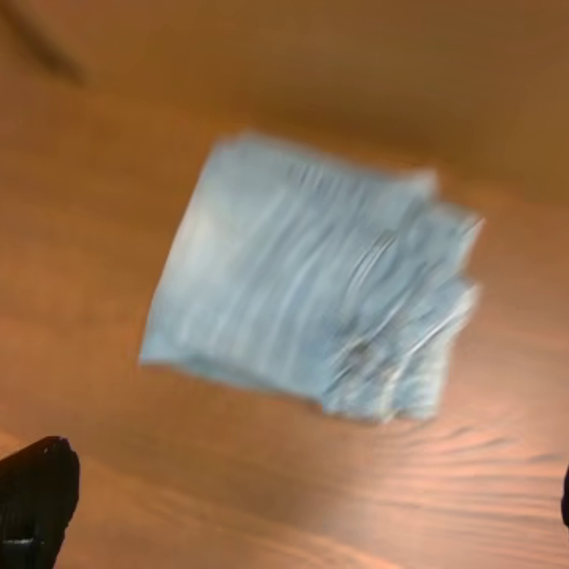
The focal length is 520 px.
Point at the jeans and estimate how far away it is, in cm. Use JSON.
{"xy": [313, 307], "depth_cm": 46.5}
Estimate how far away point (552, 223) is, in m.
0.534
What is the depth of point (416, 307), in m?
0.492
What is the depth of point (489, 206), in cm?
54.0
